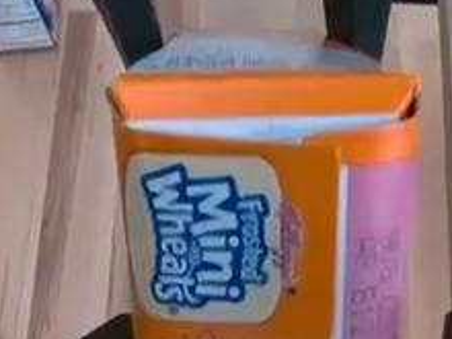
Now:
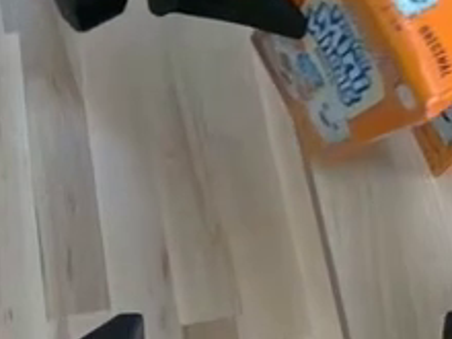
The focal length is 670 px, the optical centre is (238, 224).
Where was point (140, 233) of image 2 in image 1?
hidden
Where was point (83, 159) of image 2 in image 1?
hidden
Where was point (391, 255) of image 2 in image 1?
out of view
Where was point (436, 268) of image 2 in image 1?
out of view
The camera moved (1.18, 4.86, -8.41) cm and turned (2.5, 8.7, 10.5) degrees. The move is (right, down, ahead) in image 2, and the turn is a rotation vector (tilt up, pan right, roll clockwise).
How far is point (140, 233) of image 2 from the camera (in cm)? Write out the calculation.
In image 1: hidden, so can't triangulate
Depth by eye ≈ 47.6 cm
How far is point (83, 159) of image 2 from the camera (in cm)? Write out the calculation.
In image 1: hidden, so can't triangulate
Depth by eye ≈ 49.1 cm
